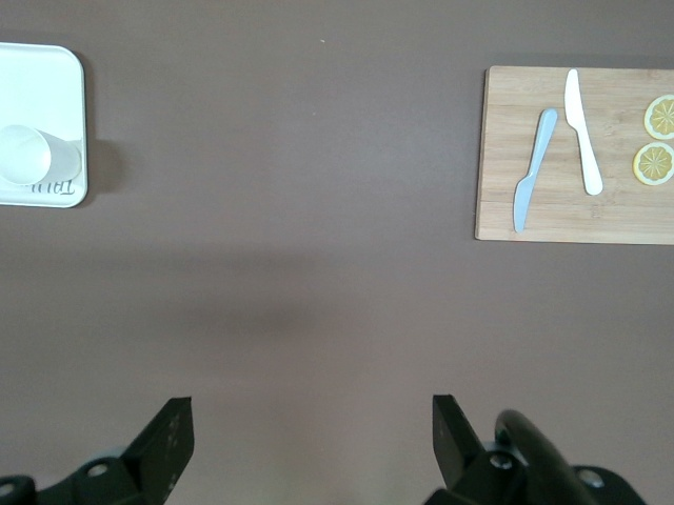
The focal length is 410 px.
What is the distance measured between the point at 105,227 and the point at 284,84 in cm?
33.5

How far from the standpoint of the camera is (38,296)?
611 mm

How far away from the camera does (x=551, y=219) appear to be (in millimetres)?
581

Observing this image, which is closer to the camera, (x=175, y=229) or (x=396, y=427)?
(x=175, y=229)

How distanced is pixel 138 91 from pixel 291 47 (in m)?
0.22

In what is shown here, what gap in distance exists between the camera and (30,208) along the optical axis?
59.4 cm

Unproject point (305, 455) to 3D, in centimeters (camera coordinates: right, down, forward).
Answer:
(-5.3, 32.0, 64.4)

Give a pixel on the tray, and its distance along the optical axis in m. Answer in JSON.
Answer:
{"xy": [42, 84], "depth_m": 0.566}

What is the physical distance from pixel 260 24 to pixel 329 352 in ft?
1.58

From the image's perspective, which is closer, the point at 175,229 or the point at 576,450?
the point at 175,229

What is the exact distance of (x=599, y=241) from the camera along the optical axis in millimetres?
586

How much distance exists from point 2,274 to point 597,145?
89.2 centimetres

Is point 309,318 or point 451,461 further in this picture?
point 309,318

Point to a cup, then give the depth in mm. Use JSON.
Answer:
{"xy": [26, 155], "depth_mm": 557}

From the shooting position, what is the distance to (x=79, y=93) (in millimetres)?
566

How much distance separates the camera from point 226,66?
567 mm

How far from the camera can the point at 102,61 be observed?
56.6cm

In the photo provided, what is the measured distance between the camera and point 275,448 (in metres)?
0.64

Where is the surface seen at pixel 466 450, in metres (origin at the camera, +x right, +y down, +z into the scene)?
(0.036, 0.055, 0.113)
